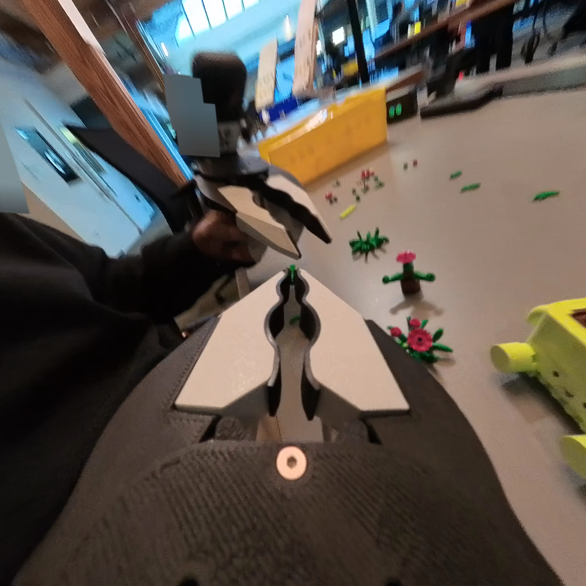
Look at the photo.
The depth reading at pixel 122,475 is 51 mm.
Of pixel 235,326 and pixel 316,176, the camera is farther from pixel 316,176.
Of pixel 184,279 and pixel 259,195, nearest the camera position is pixel 259,195.
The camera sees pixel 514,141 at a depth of 338 mm.
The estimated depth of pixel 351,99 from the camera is 657 mm.
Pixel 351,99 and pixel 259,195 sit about 605 mm from each other.
